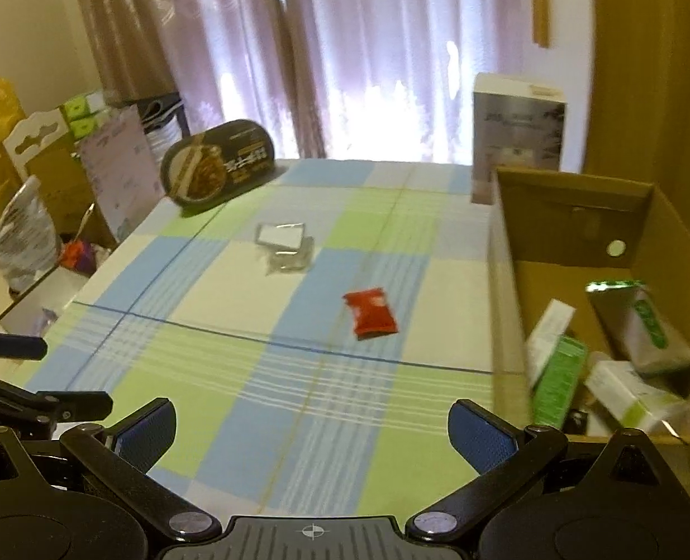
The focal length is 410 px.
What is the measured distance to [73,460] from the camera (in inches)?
2.57

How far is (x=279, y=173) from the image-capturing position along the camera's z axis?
2.527 feet

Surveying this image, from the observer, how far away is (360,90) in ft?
4.911

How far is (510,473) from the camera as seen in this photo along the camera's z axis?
2.74 inches

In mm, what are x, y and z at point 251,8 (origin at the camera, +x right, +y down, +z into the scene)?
(-325, -1018, 1293)

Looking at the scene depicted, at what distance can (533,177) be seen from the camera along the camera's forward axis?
1.410 ft

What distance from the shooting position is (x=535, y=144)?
0.523 m

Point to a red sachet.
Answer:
[370,311]

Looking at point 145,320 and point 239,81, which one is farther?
point 239,81

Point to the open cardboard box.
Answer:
[677, 229]

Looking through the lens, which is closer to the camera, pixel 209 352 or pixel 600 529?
pixel 600 529

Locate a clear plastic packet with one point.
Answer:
(283, 244)

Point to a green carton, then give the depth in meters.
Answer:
[558, 379], 0.301 meters

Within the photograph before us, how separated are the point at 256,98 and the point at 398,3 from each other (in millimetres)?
675

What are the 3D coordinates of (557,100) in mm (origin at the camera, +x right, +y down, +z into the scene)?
(289, -242, 473)

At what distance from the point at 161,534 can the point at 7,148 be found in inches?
64.68

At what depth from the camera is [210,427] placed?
0.365 m

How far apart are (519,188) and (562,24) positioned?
1.852 ft

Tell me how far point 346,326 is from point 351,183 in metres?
0.333

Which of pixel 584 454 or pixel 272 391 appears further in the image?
pixel 272 391

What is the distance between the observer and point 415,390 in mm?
382

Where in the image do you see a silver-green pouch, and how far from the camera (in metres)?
(646, 326), 0.316 metres
